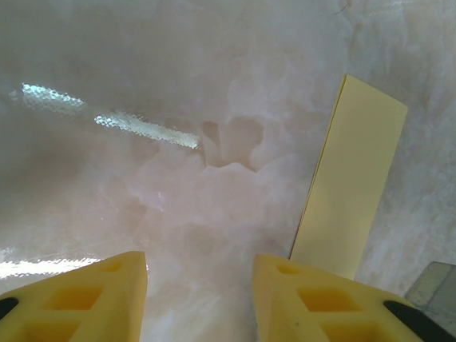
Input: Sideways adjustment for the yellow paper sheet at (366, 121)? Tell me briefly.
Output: From here, 119 mm right.
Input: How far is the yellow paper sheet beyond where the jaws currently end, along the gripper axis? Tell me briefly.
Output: Approx. 141 mm.
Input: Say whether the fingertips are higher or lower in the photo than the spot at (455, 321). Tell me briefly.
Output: The fingertips are higher in the photo.
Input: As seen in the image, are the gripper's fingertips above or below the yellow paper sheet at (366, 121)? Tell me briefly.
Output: In the image, the gripper's fingertips are below the yellow paper sheet at (366, 121).
